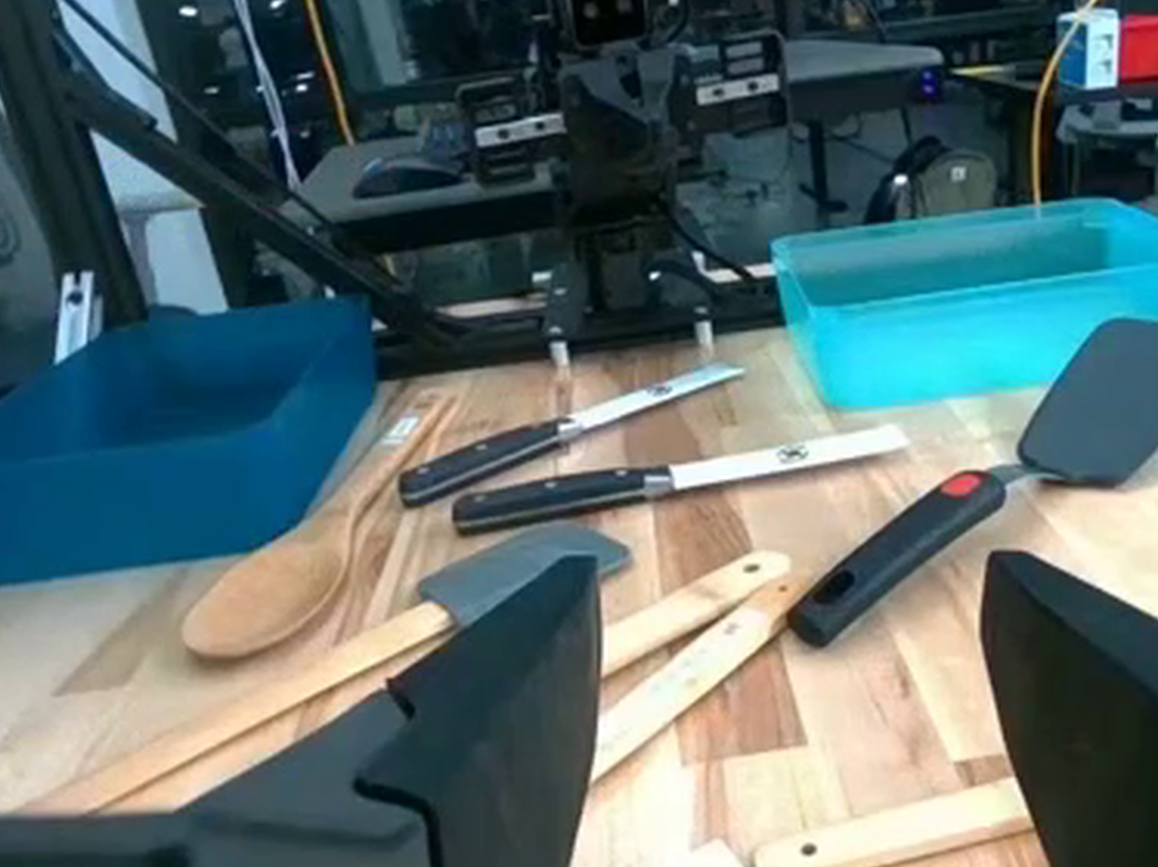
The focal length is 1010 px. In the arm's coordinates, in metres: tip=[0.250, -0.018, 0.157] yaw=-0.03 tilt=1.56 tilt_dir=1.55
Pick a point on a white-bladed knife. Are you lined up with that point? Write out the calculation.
White-bladed knife: pixel (540, 500)
Spot straight below the gripper: below the image
Error right in the image ~ -0.121 m
Error up in the image ~ 0.370 m
Image right, in the arm's axes = (cos(yaw), sin(yaw)) = (cos(-0.03), sin(-0.03)) = (1.000, -0.030)
Image up, in the arm's axes = (-sin(yaw), cos(yaw)) = (0.030, 1.000)
Move = error right * image right + error up * image up = -0.121 * (1.000, -0.030) + 0.370 * (0.030, 1.000) = (-0.110, 0.374) m
New position = tip + move = (0.250, -0.018) + (-0.110, 0.374) = (0.140, 0.356) m
Length of the move = sqrt((-0.110)**2 + 0.374**2) = 0.390 m
Lined up (within 0.02 m)? 0.390 >= 0.02, so no
